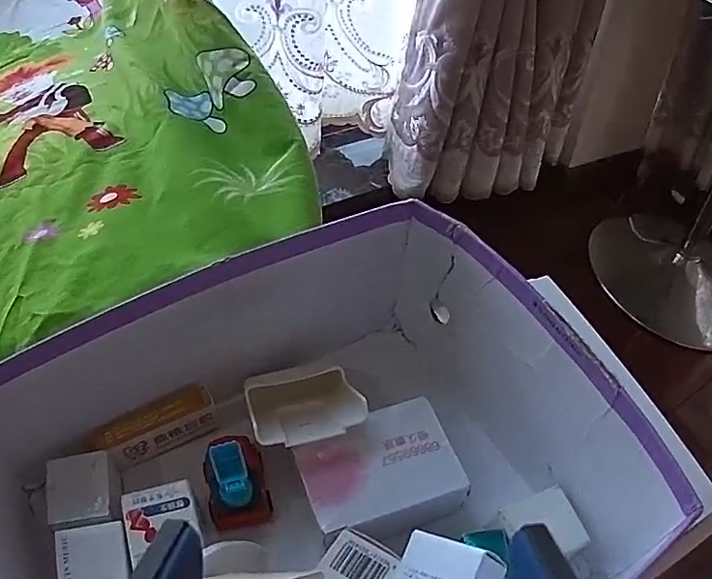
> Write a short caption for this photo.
Small cartons and a toy vehicle inside an open box near a curtained window.
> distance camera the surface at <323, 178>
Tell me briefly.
About 126.1 cm from the camera.
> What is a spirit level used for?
A spirit level is used to check whether a surface is perfectly horizontal or vertical.
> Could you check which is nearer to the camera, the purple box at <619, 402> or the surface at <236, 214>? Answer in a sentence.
The purple box at <619, 402> is closest.
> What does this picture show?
An open white box with purple edging holds several small cartons and a red and blue toy vehicle, next to a green cartoon-print cover and some curtains.
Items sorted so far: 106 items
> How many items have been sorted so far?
So far, 106 items have been sorted.
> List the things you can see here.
There is a large open box, small cartons, a red and blue toy vehicle, a cream-colored plastic piece, a green printed cover, curtains and a round metal stand base.
